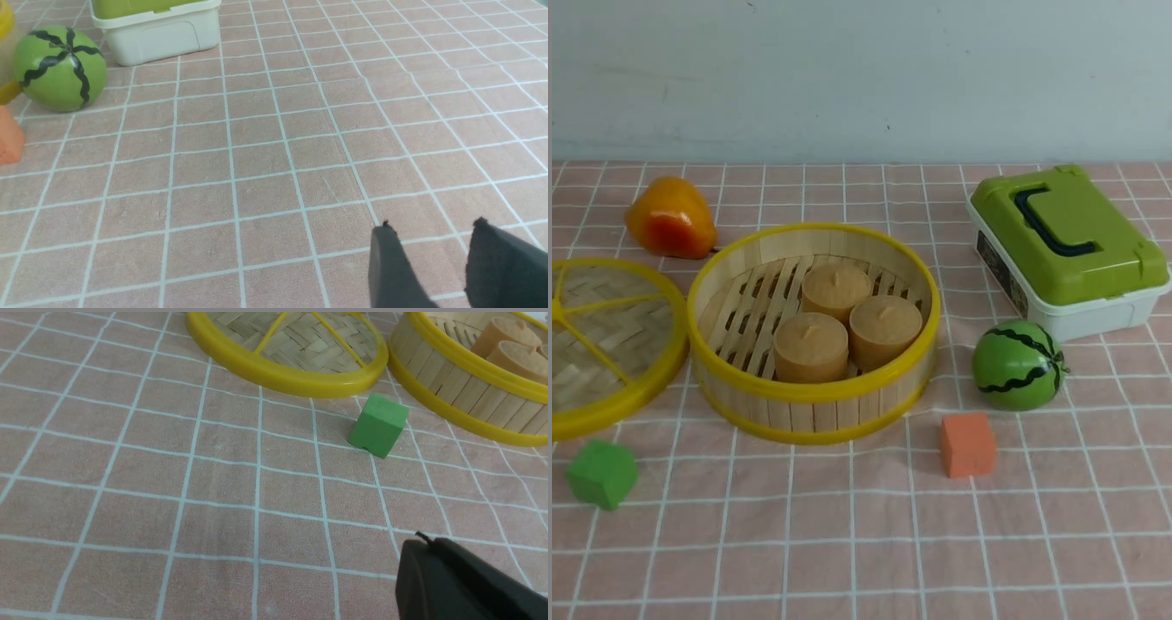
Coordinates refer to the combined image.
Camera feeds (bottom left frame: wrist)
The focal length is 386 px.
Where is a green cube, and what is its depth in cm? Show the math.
Pixel: (378, 425)
Endpoints: (367, 450), (391, 401)
Apparent span = sqrt((391 - 367)^2 + (450 - 401)^2) = 55 px
True span: about 4.6 cm
Depth = focal length * true span / apparent span = 386 * 4.6 / 55 = 32.3 cm
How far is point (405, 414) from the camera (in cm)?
32.0
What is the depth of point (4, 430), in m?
0.250
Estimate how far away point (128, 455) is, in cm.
26.3
